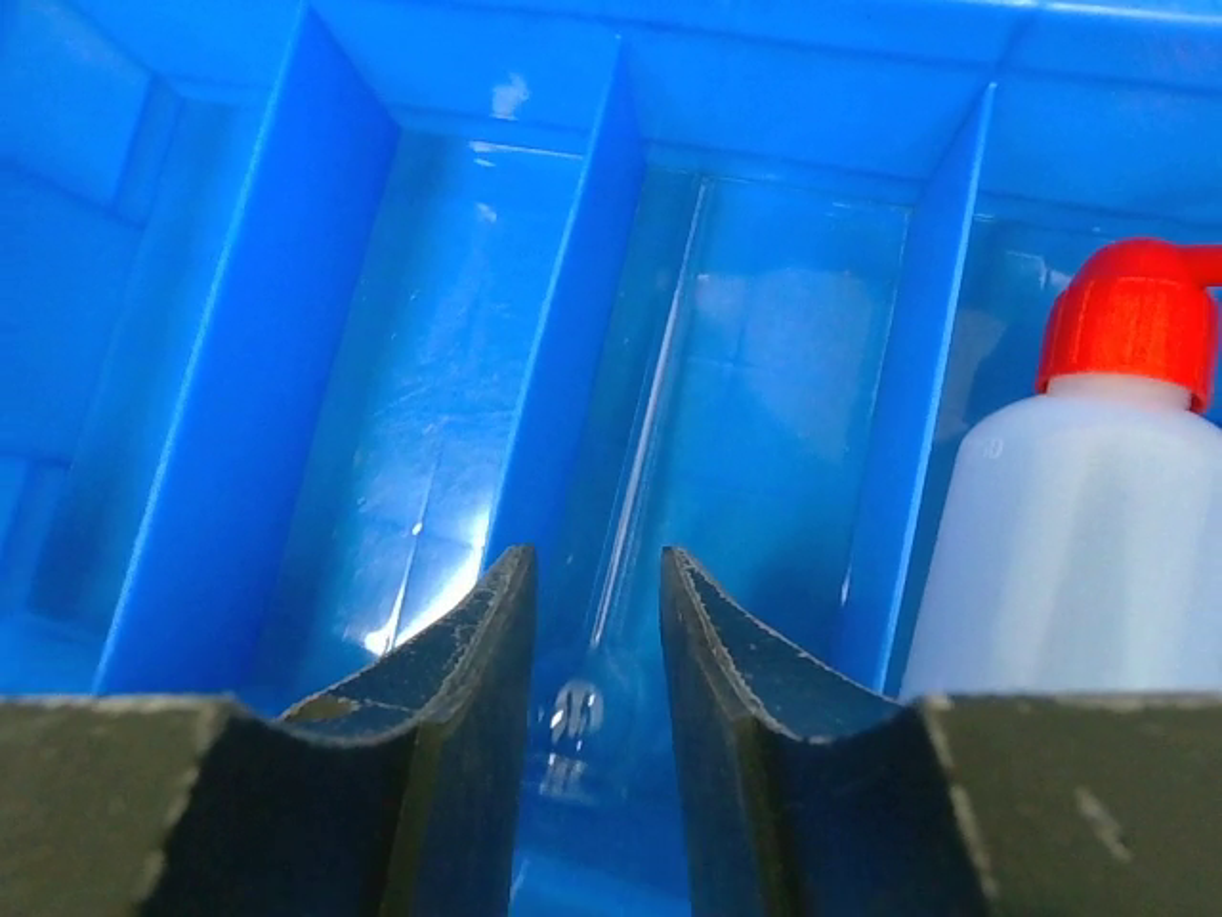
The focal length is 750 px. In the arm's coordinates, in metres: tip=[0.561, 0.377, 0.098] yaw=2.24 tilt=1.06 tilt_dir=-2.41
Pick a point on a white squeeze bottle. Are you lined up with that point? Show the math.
White squeeze bottle: at (1075, 574)
Spot straight below the gripper: (625, 576)
Error right in the picture ≈ 0.094 m
Error up in the picture ≈ -0.003 m
Picture right, in the arm's axes = (cos(yaw), sin(yaw)) = (cos(2.24), sin(2.24)) = (-0.620, 0.784)
Picture up, in the arm's axes = (-sin(yaw), cos(yaw)) = (-0.784, -0.620)
Move = error right * picture right + error up * picture up = 0.094 * (-0.620, 0.784) + (-0.003) * (-0.784, -0.620) = (-0.056, 0.076) m
New position = tip + move = (0.561, 0.377) + (-0.056, 0.076) = (0.505, 0.453) m
Length of the move = sqrt((-0.056)^2 + 0.076^2) = 0.094 m
Lined up (within 0.02 m)? 0.094 >= 0.02, so no
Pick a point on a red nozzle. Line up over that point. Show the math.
Red nozzle: at (1135, 314)
Spot straight below the gripper: (625, 576)
Error right in the picture ≈ 0.116 m
Error up in the picture ≈ 0.053 m
Picture right, in the arm's axes = (cos(yaw), sin(yaw)) = (cos(2.24), sin(2.24)) = (-0.620, 0.784)
Picture up, in the arm's axes = (-sin(yaw), cos(yaw)) = (-0.784, -0.620)
Move = error right * picture right + error up * picture up = 0.116 * (-0.620, 0.784) + 0.053 * (-0.784, -0.620) = (-0.113, 0.058) m
New position = tip + move = (0.561, 0.377) + (-0.113, 0.058) = (0.448, 0.435) m
Length of the move = sqrt((-0.113)^2 + 0.058^2) = 0.127 m
Lined up already (within 0.02 m)? 0.127 >= 0.02, so no
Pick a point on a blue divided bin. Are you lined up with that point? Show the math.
Blue divided bin: at (388, 291)
Spot straight below the gripper: (625, 576)
Error right in the picture ≈ -0.073 m
Error up in the picture ≈ 0.088 m
Picture right, in the arm's axes = (cos(yaw), sin(yaw)) = (cos(2.24), sin(2.24)) = (-0.620, 0.784)
Picture up, in the arm's axes = (-sin(yaw), cos(yaw)) = (-0.784, -0.620)
Move = error right * picture right + error up * picture up = -0.073 * (-0.620, 0.784) + 0.088 * (-0.784, -0.620) = (-0.024, -0.112) m
New position = tip + move = (0.561, 0.377) + (-0.024, -0.112) = (0.537, 0.265) m
Length of the move = sqrt((-0.024)^2 + (-0.112)^2) = 0.115 m
Lined up (within 0.02 m)? 0.115 >= 0.02, so no
